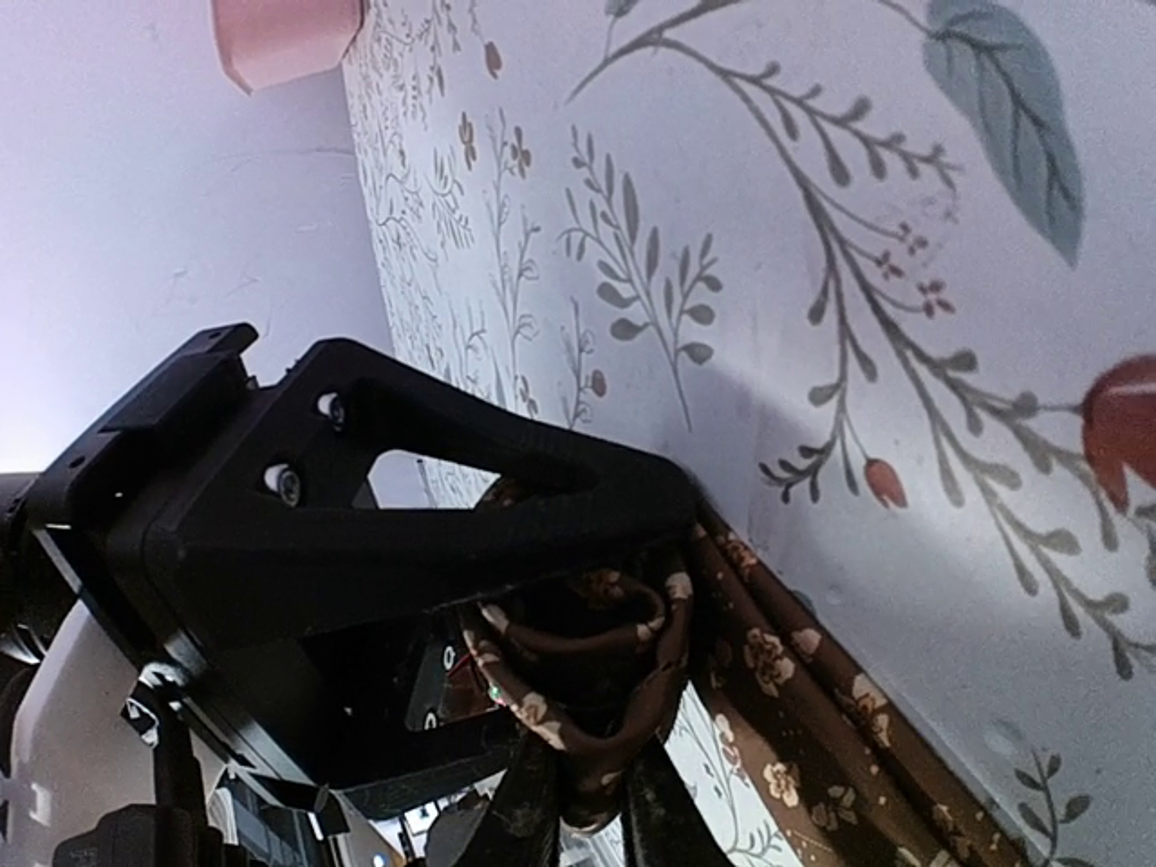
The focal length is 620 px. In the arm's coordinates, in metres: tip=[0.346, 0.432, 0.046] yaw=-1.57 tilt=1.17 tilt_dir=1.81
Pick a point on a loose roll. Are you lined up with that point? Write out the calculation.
Loose roll: at (578, 672)
Where the gripper would land, going straight down: (720, 684)
Error right in the image ~ -0.009 m
Error up in the image ~ 0.008 m
Image right, in the arm's axes = (cos(yaw), sin(yaw)) = (cos(-1.57), sin(-1.57)) = (0.001, -1.000)
Image up, in the arm's axes = (-sin(yaw), cos(yaw)) = (1.000, 0.001)
Move = error right * image right + error up * image up = -0.009 * (0.001, -1.000) + 0.008 * (1.000, 0.001) = (0.008, 0.009) m
Target = tip + move = (0.346, 0.432) + (0.008, 0.009) = (0.354, 0.441) m
Length of the move = sqrt(0.008**2 + 0.009**2) = 0.012 m
Lined up (within 0.02 m)? 0.012 < 0.02, so yes
